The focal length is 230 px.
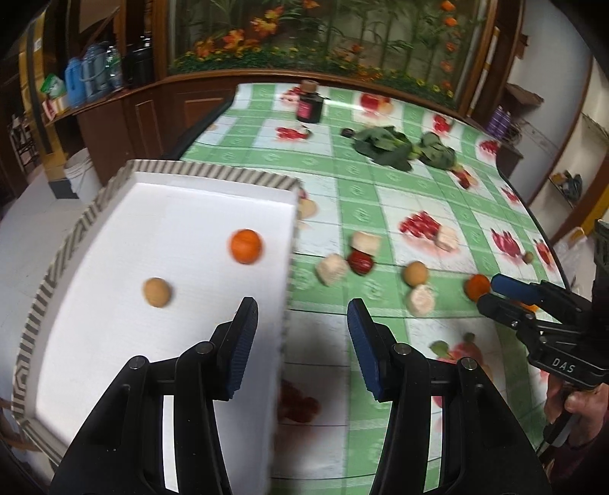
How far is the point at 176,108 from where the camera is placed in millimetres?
1033

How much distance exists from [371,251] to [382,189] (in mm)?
144

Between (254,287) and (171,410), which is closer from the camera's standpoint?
(171,410)

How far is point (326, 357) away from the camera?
0.171 metres

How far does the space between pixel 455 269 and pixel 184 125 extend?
4.808 feet

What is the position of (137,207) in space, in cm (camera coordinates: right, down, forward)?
(-19.5, -4.9, 22.8)

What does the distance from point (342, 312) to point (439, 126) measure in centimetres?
60.4

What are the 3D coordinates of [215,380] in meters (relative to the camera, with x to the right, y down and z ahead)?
(-0.029, 0.045, 0.066)

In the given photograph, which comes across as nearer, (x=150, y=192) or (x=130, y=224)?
(x=130, y=224)

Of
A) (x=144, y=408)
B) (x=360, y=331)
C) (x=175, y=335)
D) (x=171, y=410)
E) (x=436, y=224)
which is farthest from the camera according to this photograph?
(x=436, y=224)

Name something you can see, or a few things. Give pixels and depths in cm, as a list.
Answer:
- small brown fruit [156,291]: 15.8 cm
- orange [478,286]: 20.8 cm
- red fruit [361,262]: 21.8 cm
- dark jar [309,107]: 42.2 cm
- wooden cabinet [126,114]: 86.2 cm

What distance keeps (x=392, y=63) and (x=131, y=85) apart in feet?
4.870

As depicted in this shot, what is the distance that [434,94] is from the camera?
1035mm

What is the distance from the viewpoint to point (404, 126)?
20.04 inches

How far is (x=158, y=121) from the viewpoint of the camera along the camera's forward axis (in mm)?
1054

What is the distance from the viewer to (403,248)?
0.256m

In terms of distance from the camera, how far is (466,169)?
1.504 ft

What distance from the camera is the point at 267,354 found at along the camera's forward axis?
0.541 feet
